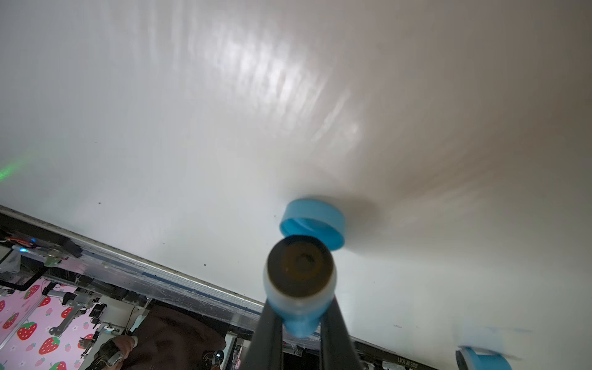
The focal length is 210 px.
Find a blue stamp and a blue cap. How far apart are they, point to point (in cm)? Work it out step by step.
Blue stamp: pixel (301, 266), depth ≈ 6.6 cm
Blue cap: pixel (312, 226), depth ≈ 7.3 cm
Offset in the image plane ≈ 1.1 cm
Depth offset = 7.3 - 6.6 = 0.7 cm
Total distance = √(offset in the image plane² + depth offset²) = √(1.1² + 0.7²) = 1.3 cm
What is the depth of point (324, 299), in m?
0.063
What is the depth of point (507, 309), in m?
0.114
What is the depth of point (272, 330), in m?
0.065
